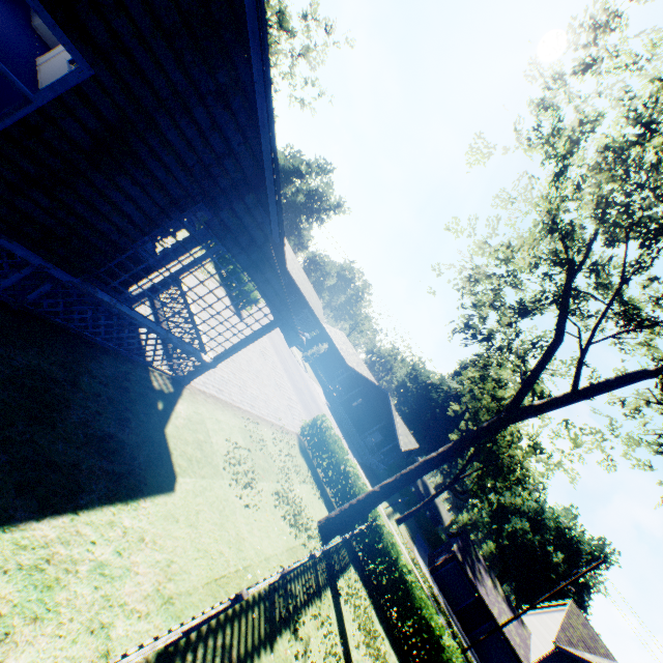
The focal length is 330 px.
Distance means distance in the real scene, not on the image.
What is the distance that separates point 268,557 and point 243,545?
109 cm

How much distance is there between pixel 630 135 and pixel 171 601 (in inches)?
628

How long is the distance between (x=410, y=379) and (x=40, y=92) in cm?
6039

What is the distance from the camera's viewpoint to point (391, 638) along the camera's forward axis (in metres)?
13.1

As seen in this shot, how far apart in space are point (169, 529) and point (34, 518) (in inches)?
93.1

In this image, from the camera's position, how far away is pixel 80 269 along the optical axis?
18.6 feet

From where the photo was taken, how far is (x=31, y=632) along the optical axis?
346cm

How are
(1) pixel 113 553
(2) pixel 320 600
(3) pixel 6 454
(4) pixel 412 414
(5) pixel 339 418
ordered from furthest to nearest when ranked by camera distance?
(4) pixel 412 414 > (5) pixel 339 418 > (2) pixel 320 600 > (1) pixel 113 553 > (3) pixel 6 454

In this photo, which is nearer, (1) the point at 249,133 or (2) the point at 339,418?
(1) the point at 249,133

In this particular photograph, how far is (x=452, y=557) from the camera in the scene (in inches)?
1396

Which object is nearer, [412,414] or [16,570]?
[16,570]

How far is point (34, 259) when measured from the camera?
16.7 feet

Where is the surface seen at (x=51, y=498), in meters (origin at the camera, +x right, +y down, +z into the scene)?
(-3.72, 2.22, 4.40)

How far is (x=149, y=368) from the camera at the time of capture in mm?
8391

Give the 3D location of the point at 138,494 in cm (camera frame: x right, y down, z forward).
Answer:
(-336, 284, 576)

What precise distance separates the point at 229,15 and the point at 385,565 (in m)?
18.9

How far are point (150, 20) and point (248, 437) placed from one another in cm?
1068

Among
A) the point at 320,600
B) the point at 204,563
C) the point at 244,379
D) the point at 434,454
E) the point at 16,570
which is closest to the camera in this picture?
the point at 16,570

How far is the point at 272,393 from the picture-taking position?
1830 cm

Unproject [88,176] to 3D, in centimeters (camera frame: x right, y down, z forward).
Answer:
(-346, -221, 473)

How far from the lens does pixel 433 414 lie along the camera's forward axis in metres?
59.5

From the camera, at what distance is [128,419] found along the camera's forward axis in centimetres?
664

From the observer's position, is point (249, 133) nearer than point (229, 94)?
No
